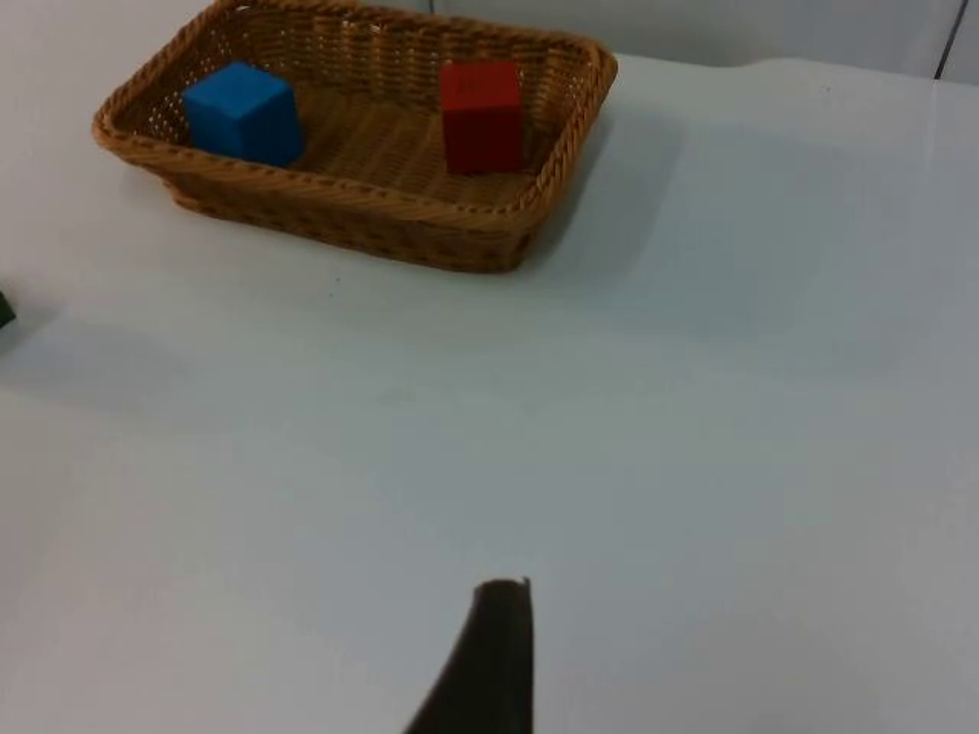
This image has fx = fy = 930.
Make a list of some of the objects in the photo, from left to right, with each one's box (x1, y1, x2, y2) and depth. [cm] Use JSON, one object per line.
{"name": "brown wicker basket", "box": [93, 0, 616, 272], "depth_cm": 61.2}
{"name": "blue cube", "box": [182, 63, 303, 167], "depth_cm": 57.4}
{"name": "red cube", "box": [441, 61, 523, 174], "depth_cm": 57.1}

